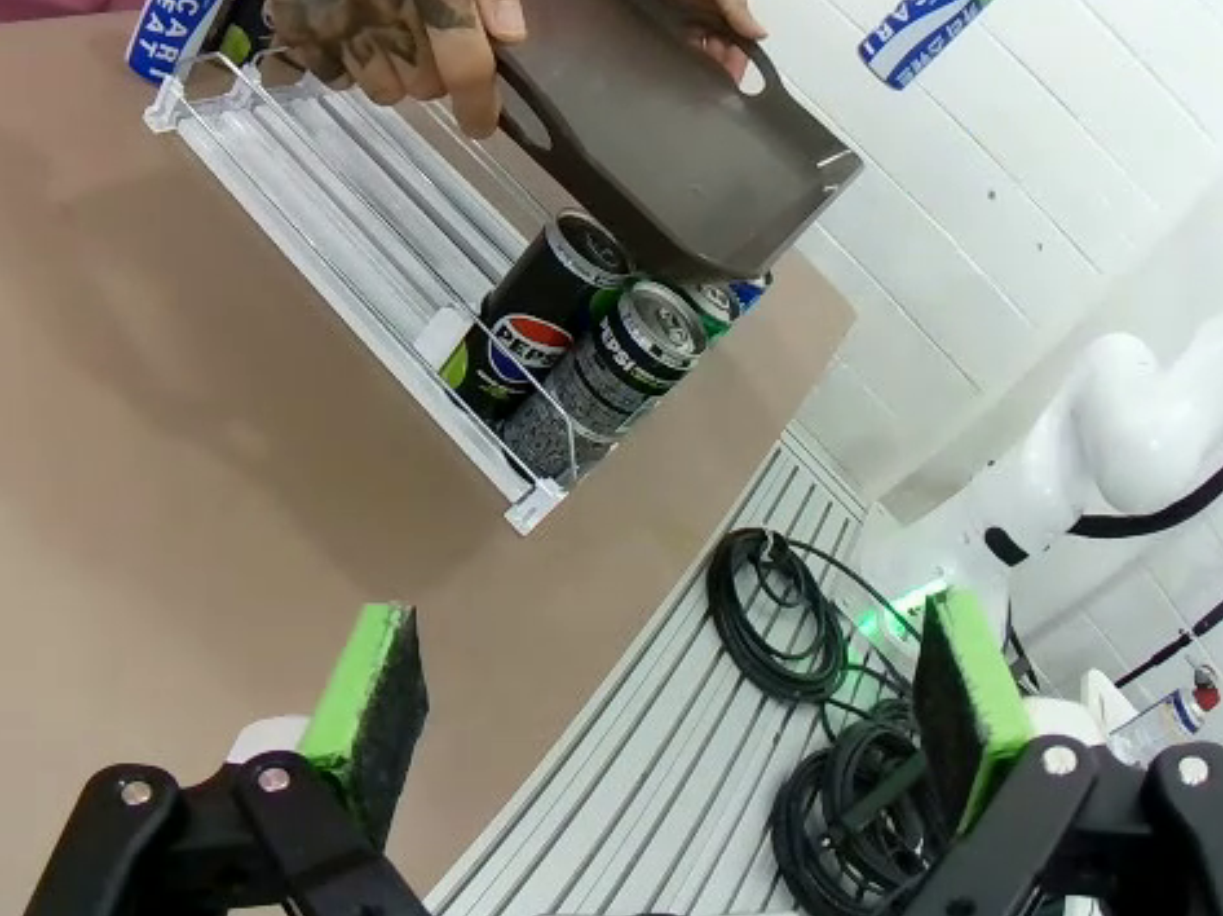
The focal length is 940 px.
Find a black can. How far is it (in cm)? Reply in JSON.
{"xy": [650, 340], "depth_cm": 48.8}
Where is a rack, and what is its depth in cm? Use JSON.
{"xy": [396, 239], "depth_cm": 65.8}
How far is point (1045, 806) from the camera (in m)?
0.077
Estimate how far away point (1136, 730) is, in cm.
87.4
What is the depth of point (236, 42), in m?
0.673
